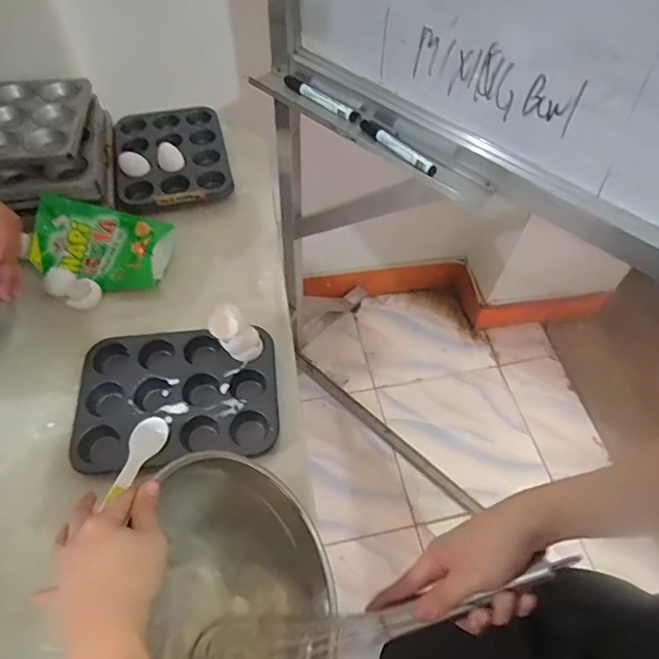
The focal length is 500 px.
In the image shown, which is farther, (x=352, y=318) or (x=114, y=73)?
(x=352, y=318)

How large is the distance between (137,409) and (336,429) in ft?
2.733

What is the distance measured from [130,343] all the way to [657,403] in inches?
62.41

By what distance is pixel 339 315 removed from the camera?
4.950 feet

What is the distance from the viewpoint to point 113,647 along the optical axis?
0.281 m

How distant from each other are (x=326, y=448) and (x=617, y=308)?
3.196 ft

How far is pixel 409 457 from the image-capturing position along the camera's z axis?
1.304 m

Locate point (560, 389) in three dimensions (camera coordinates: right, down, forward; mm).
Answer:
(685, 177, 1488)

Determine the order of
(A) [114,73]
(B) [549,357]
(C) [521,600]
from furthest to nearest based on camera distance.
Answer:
1. (B) [549,357]
2. (A) [114,73]
3. (C) [521,600]

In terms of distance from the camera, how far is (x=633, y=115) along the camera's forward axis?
49.4cm

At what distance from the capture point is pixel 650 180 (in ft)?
1.748

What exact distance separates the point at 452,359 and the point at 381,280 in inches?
12.91

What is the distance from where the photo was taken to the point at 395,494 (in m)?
1.324

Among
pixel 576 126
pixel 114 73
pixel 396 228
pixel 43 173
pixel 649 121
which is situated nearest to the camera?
pixel 649 121

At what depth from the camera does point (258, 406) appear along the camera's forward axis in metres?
0.642

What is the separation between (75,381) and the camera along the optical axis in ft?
2.268

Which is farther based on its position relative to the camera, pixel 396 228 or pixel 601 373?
pixel 601 373

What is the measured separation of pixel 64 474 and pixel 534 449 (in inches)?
45.89

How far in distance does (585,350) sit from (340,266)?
818mm

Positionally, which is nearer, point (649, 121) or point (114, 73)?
point (649, 121)

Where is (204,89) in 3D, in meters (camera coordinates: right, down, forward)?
(-0.248, -0.477, 0.996)

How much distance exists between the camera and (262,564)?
0.538 metres

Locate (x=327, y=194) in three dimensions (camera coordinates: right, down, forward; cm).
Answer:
(-0.6, -33.8, 126.1)
